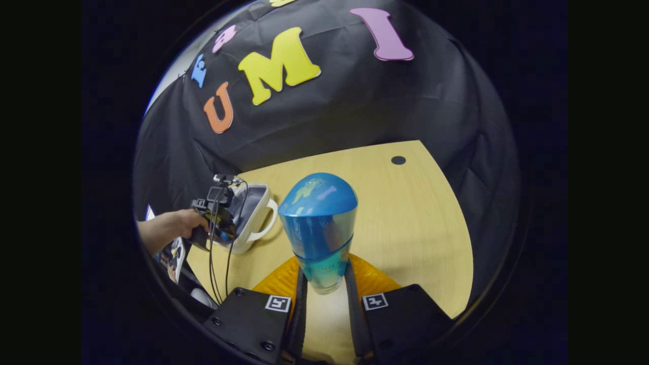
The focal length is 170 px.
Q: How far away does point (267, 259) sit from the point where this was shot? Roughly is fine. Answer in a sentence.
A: It's 397 millimetres away.
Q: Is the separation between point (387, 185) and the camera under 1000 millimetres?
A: yes
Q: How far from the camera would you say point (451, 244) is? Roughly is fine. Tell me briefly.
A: Approximately 258 millimetres.
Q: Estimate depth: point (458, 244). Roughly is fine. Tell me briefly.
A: Maybe 249 millimetres.
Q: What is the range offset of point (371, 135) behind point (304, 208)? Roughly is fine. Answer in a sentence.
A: It's 568 millimetres farther away.
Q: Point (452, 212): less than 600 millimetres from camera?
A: yes
